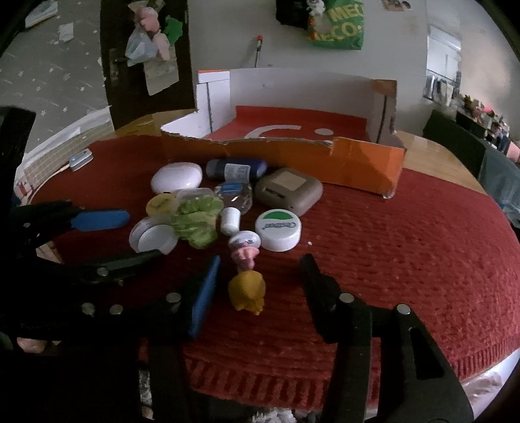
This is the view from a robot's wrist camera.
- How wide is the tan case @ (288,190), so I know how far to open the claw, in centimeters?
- 5.2 centimeters
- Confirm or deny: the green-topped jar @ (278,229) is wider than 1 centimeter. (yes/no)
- yes
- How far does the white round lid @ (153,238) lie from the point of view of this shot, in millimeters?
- 136 millimeters
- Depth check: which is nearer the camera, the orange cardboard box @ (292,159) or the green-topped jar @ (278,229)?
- the green-topped jar
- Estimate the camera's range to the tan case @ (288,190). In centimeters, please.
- 15.9 centimeters
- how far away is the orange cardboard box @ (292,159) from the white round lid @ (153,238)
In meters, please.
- 0.136 meters
